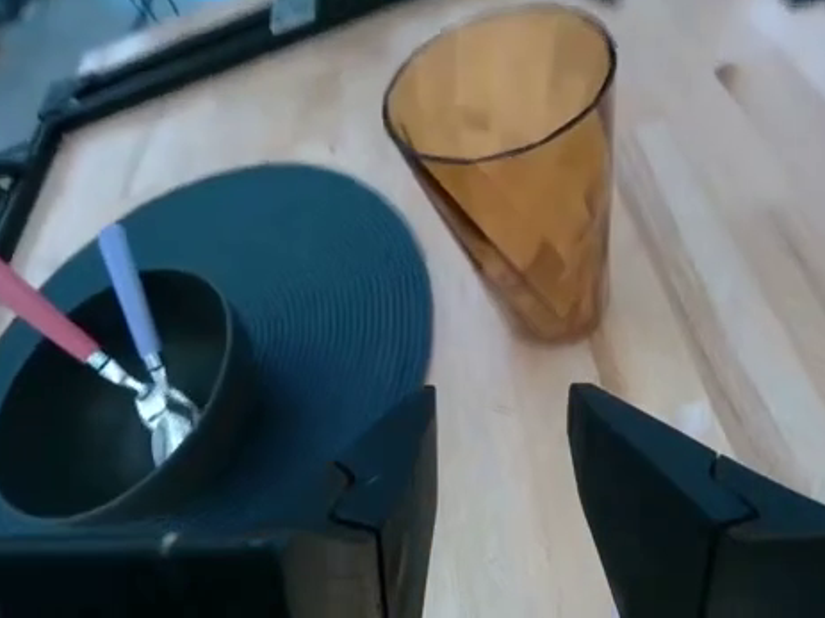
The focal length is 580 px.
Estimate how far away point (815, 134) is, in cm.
34.2
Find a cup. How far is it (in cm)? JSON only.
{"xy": [498, 95], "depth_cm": 24.9}
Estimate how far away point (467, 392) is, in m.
0.32
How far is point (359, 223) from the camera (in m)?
0.41
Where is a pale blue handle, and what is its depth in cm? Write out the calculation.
Position in the image: (113, 237)
Edges: (107, 226), (148, 355)
Size in pixels = sqrt((148 - 107)^2 + (355 - 226)^2) = 135 px
Real size ≈ 8.0 cm
Depth = focal length * real size / size in pixels = 580 * 8.0 / 135 = 34.4 cm
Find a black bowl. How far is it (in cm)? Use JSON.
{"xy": [77, 476], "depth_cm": 31.6}
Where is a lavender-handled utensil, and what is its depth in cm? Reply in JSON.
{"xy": [173, 419], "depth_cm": 32.6}
